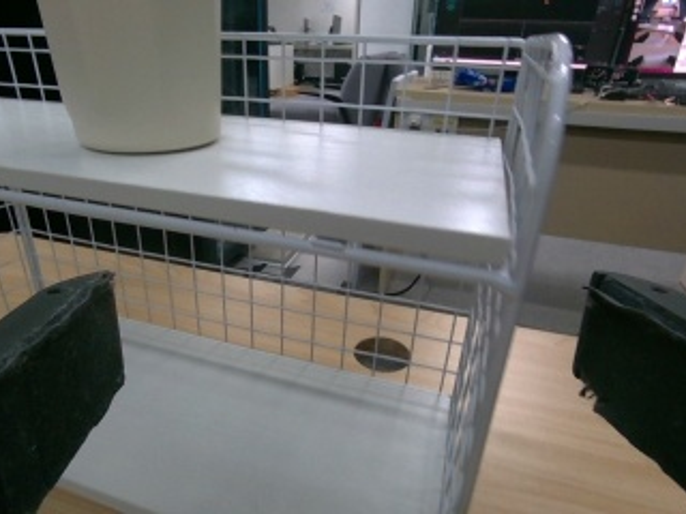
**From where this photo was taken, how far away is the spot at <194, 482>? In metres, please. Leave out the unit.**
0.265

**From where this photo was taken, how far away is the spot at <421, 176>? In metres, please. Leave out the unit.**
0.192

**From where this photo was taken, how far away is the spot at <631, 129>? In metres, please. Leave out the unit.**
1.348

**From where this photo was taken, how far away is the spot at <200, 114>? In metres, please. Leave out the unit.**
0.212

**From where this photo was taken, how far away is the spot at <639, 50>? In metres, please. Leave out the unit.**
1.676

